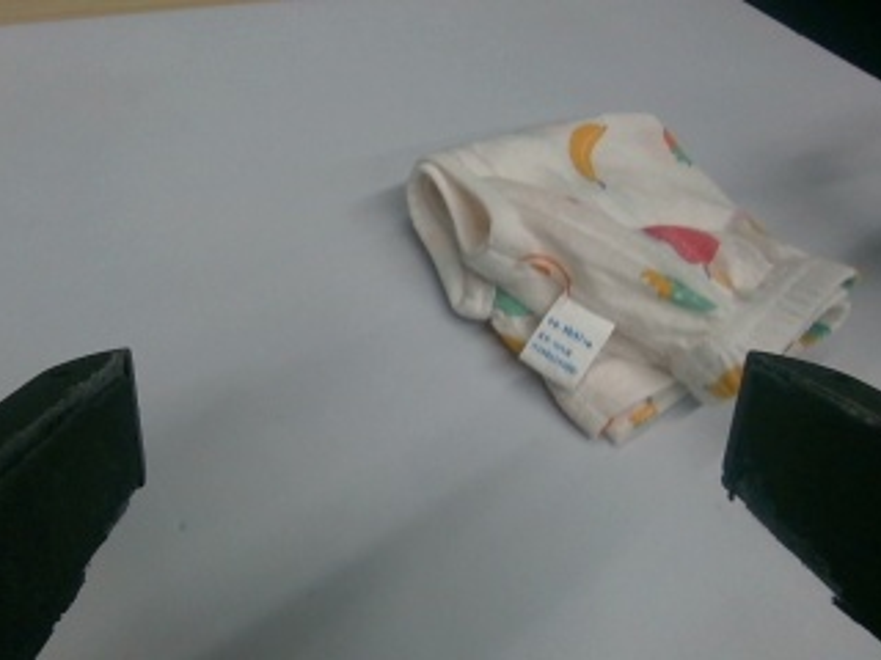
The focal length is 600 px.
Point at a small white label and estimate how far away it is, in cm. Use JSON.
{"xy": [568, 339], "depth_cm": 19.6}
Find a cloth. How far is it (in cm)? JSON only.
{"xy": [623, 268], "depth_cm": 19.6}
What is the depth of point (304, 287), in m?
0.207
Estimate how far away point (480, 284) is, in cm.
21.3
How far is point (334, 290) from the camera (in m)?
0.209
